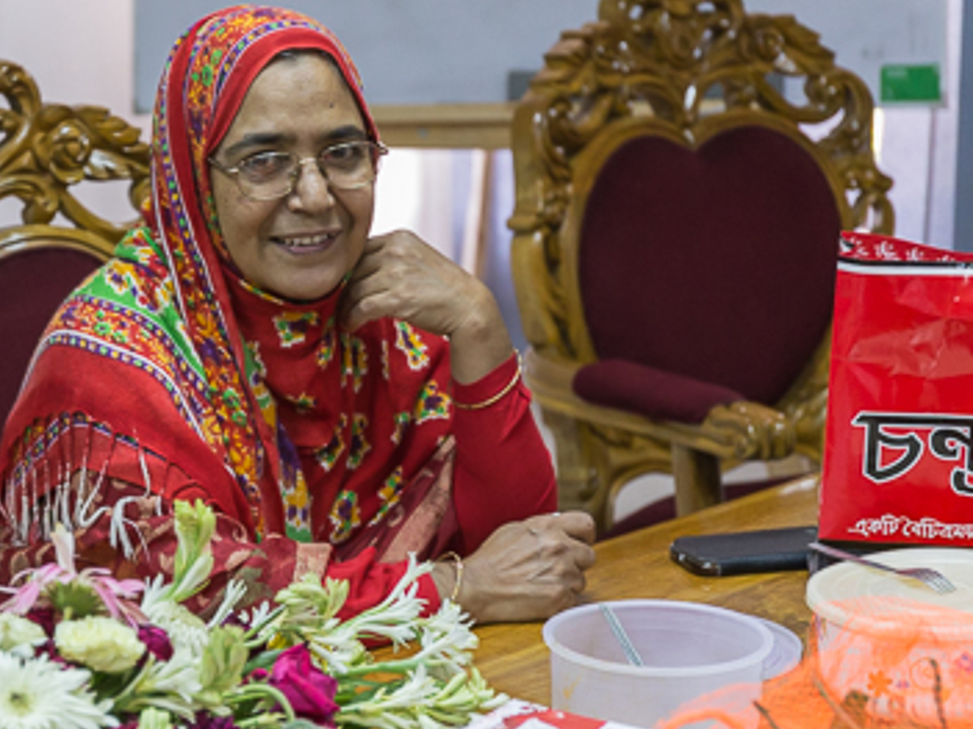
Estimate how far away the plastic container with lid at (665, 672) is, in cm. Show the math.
Opposite edges: (544, 642), (773, 642)
True size across the line of sight ≈ 18.0 cm
Size in pixels = 773 - 544 = 229 px
Focal length ≈ 3570 px
Distance from the camera = focal length · true size / size in pixels = 3570 · 18.0 / 229 = 280.6 cm
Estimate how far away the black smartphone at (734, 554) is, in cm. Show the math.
Opposite edges: (669, 550), (817, 538)
True size across the line of sight ≈ 13.9 cm
Size in pixels = √((817 - 669)² + (550 - 538)²) = 148 px
Distance from the camera = focal length · true size / size in pixels = 3570 · 13.9 / 148 = 335.3 cm
